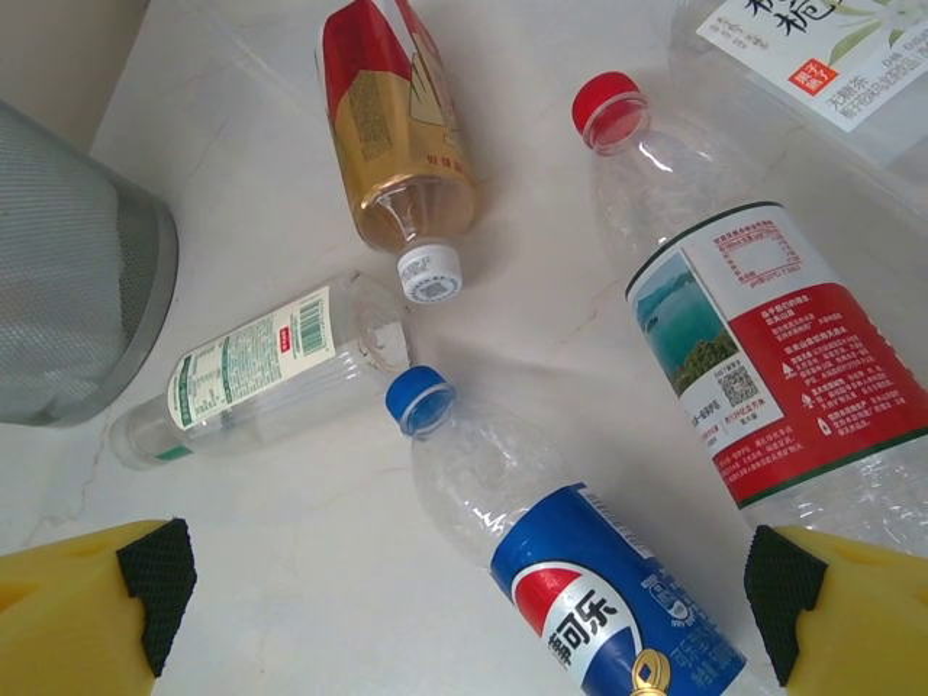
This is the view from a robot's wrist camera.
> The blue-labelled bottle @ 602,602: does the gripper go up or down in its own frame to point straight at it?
Down
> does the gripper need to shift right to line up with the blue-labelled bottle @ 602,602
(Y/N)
Y
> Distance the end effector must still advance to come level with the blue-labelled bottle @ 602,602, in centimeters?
About 5.6 cm
